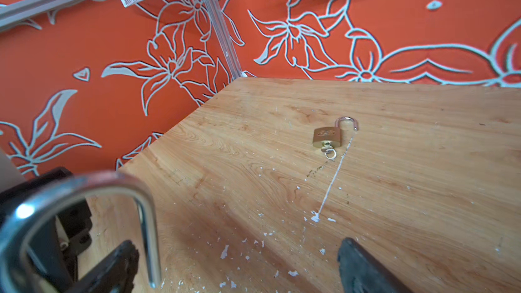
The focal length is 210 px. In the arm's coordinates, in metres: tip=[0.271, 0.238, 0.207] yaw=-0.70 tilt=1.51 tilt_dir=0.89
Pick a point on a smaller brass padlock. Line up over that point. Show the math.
Smaller brass padlock: pixel (327, 136)
Where the gripper would land: below the picture
Error right in the picture ≈ 0.118 m
Error up in the picture ≈ 0.274 m
Picture right, in the arm's axes = (cos(yaw), sin(yaw)) = (cos(-0.70), sin(-0.70)) = (0.765, -0.644)
Picture up, in the arm's axes = (-sin(yaw), cos(yaw)) = (0.644, 0.765)
Move = error right × picture right + error up × picture up = 0.118 × (0.765, -0.644) + 0.274 × (0.644, 0.765) = (0.267, 0.134) m
New position = tip + move = (0.271, 0.238) + (0.267, 0.134) = (0.538, 0.372) m
Distance to move = √(0.267² + 0.134²) = 0.299 m
Already lined up (within 0.02 m)? 0.299 ≥ 0.02, so no
